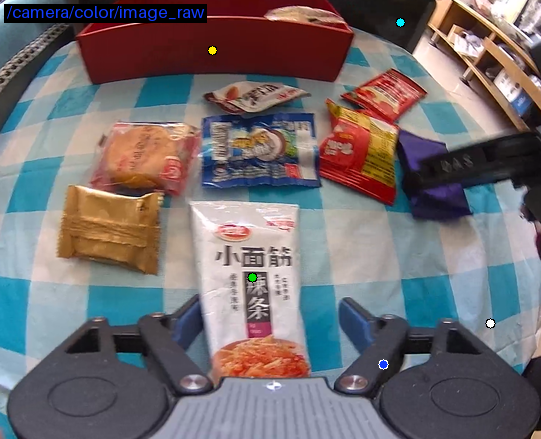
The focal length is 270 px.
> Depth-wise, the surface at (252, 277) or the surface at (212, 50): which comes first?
the surface at (252, 277)
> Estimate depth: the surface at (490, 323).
174mm
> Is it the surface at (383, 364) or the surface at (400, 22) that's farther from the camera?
the surface at (400, 22)
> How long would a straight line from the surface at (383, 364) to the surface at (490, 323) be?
207mm
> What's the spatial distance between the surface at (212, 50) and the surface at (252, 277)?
224mm
